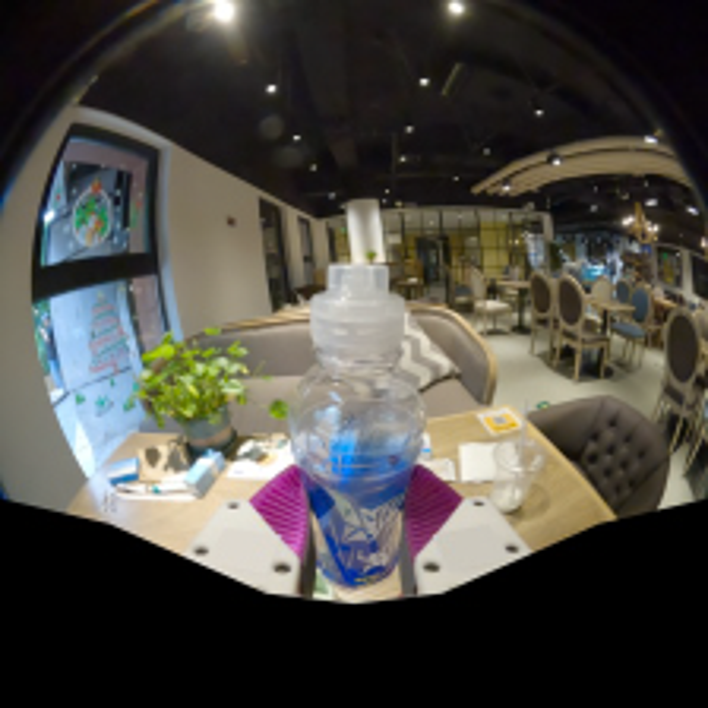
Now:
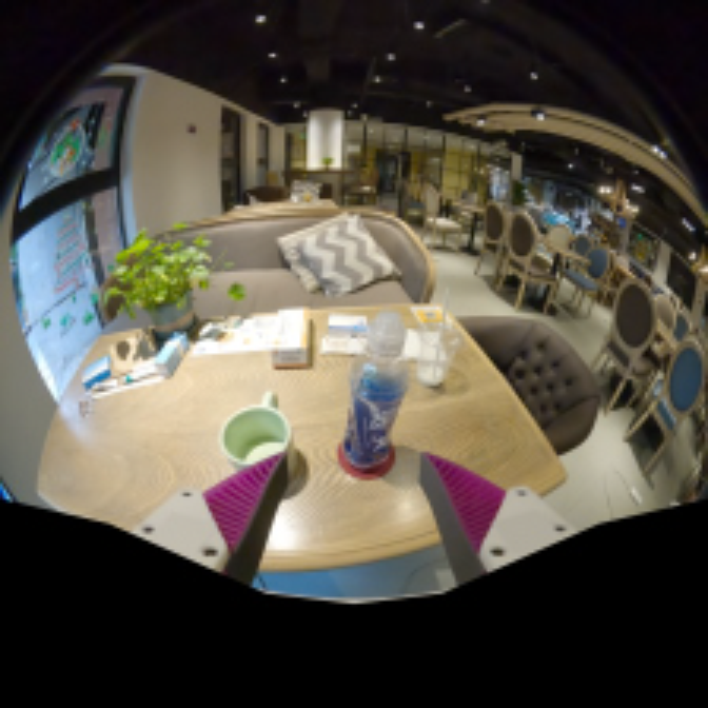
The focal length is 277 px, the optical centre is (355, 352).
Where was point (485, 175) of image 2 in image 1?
[520, 245]
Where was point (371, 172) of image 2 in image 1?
[415, 262]
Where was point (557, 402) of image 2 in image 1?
[632, 479]
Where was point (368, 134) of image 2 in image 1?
[405, 222]
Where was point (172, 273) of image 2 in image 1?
[203, 384]
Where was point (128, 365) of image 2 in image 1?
[156, 473]
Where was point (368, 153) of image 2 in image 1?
[408, 242]
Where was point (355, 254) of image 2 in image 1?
[410, 355]
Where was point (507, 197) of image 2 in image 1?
[545, 262]
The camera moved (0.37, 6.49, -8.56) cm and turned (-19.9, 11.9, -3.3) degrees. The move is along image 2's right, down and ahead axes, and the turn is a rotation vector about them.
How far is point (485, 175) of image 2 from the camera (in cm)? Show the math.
In image 1: (520, 245)
Lens distortion: too large to triangulate
Depth ≈ 501.4 cm
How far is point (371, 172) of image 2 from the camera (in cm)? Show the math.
In image 1: (415, 262)
Lens distortion: too large to triangulate
Depth ≈ 514.2 cm
